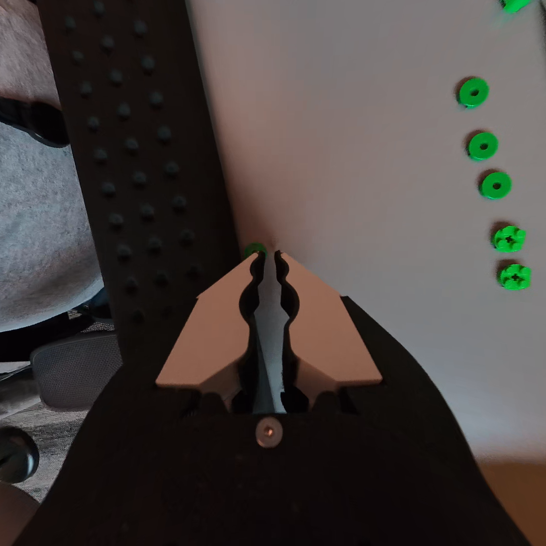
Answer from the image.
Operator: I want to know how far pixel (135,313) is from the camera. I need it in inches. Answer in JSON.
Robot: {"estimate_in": 6}
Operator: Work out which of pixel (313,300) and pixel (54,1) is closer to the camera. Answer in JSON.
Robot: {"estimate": "pixel (313,300)"}
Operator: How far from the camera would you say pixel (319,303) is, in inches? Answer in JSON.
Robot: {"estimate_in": 4}
